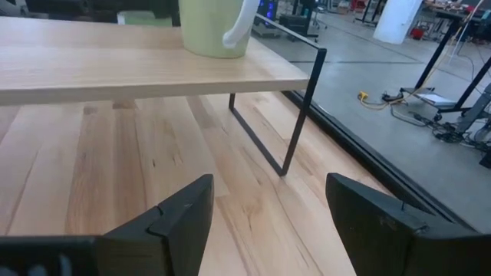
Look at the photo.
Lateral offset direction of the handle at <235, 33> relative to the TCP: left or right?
left
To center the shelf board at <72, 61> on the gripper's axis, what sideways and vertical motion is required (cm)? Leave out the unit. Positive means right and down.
[-16.1, -4.4]
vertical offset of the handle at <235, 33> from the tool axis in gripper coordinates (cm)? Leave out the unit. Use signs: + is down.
-6.8
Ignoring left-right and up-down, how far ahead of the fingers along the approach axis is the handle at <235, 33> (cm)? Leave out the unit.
17.2
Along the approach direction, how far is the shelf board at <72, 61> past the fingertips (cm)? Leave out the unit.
12.6
